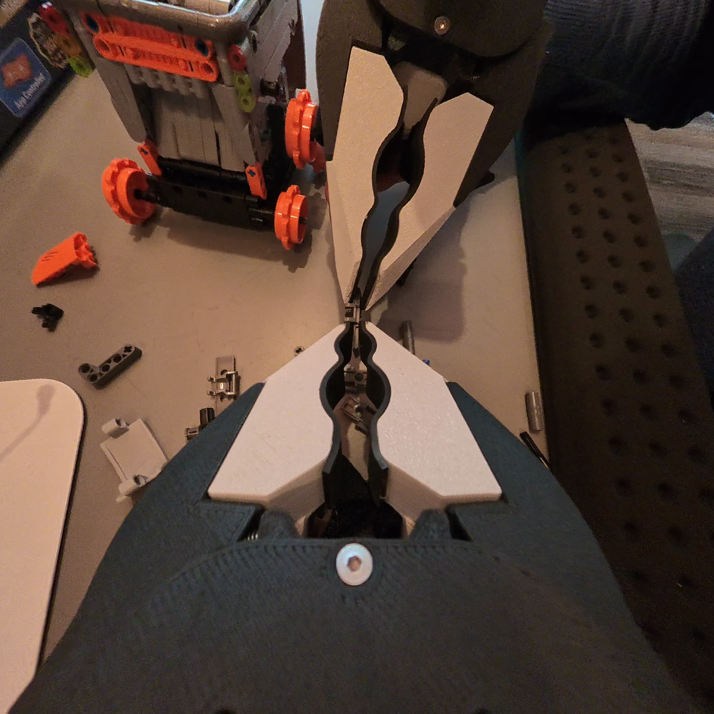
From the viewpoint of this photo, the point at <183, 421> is 18.0cm away.
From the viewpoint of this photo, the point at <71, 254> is 19.6cm away.
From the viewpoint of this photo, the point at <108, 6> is 12.1cm away.
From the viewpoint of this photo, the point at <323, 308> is 21.1cm away.
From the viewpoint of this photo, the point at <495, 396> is 19.7cm away.
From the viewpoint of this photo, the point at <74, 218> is 22.2cm away.
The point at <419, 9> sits 11.2cm from the camera.
